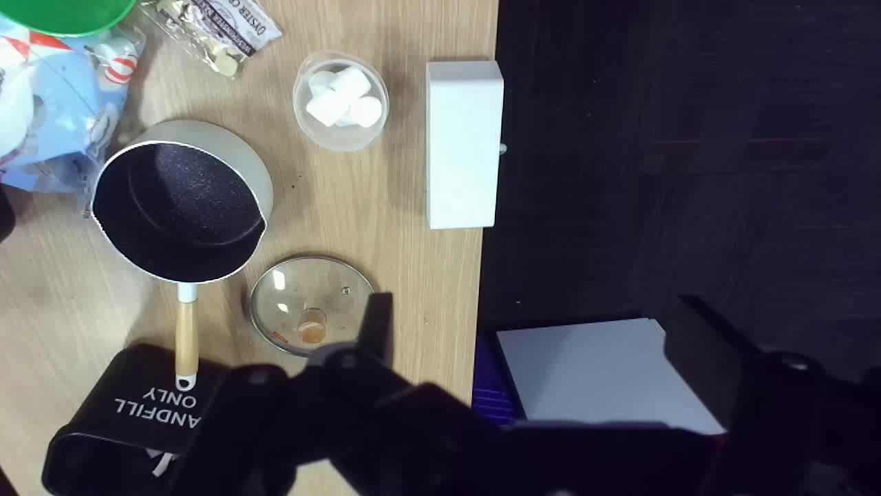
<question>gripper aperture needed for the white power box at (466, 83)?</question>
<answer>It's about 8.0 cm across.</answer>
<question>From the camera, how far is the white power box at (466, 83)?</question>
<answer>Estimated at 51.3 cm.</answer>
